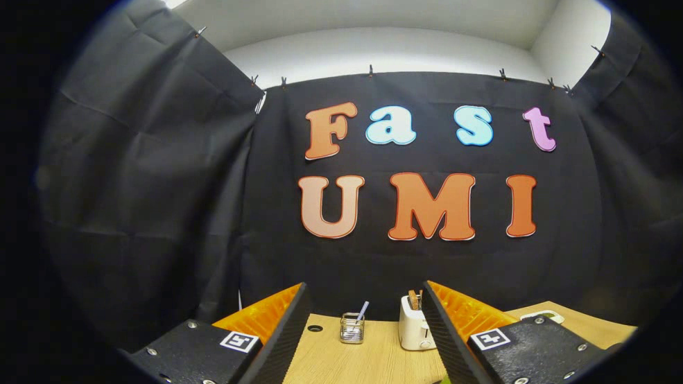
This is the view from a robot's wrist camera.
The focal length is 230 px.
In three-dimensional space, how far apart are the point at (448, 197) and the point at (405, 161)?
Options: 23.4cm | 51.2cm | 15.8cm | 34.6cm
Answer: 23.4cm
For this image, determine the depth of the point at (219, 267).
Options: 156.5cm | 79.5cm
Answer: 79.5cm
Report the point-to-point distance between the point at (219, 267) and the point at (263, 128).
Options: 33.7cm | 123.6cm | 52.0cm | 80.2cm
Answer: 80.2cm
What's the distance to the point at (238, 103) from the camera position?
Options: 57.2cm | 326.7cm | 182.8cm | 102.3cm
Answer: 102.3cm
